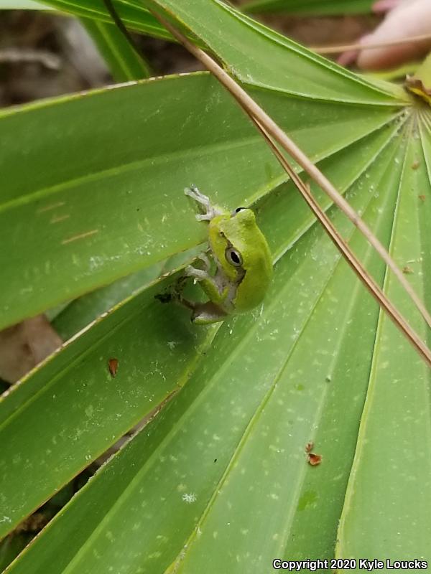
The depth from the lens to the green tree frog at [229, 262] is 16.7 centimeters.
